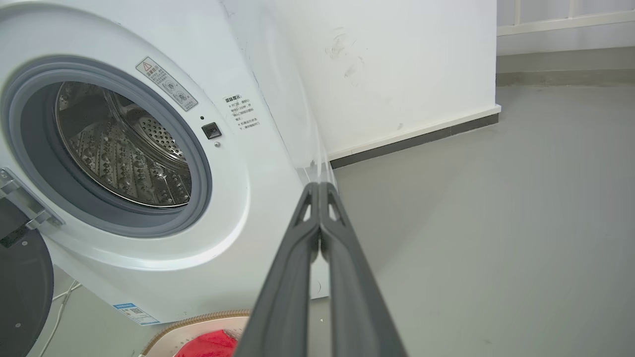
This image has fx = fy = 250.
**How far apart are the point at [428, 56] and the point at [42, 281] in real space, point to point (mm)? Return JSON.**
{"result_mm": 1175}

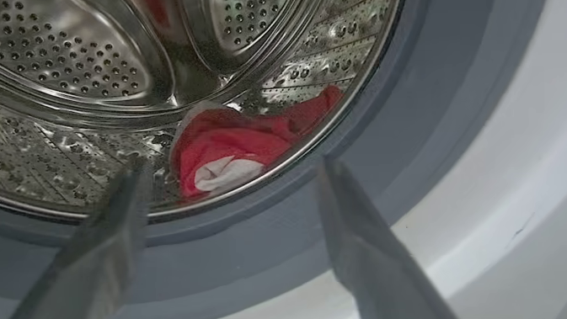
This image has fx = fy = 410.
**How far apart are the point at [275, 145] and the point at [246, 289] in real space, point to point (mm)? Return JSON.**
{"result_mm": 142}

